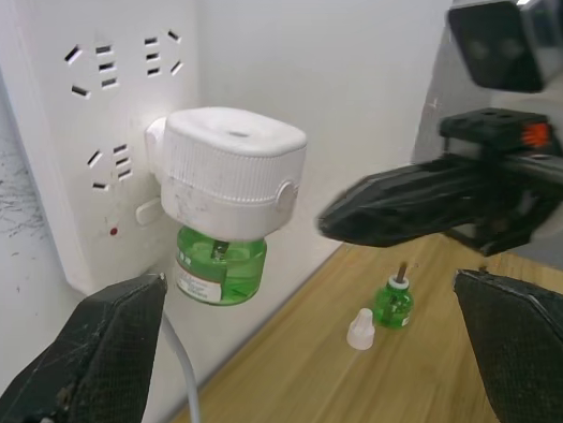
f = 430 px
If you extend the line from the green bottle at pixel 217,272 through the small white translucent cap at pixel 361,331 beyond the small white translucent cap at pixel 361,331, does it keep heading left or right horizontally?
right
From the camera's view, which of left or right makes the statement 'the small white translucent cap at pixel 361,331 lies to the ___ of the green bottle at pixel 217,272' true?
right
